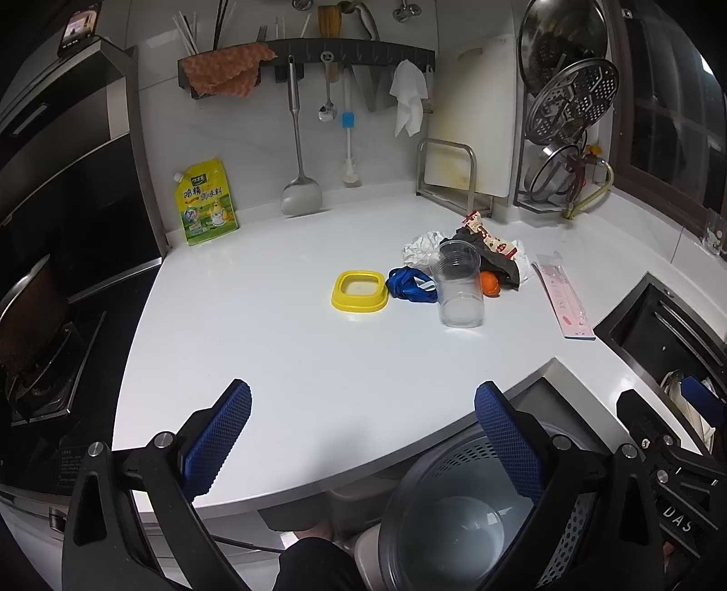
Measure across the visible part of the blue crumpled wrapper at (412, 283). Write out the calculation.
Real size ≈ 4.4 cm
Endpoints: (409, 301), (416, 268)
Apparent size = sqrt((416 - 409)^2 + (301 - 268)^2) = 34 px
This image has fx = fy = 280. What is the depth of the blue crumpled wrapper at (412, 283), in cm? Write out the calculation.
Distance = focal length * real size / apparent size = 280 * 4.4 / 34 = 36.2 cm
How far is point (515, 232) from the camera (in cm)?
53.5
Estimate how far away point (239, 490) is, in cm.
16.3
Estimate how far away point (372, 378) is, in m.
0.255
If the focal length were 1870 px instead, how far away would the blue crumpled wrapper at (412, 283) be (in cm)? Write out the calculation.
Distance = focal length * real size / apparent size = 1870 * 4.4 / 34 = 242.0 cm
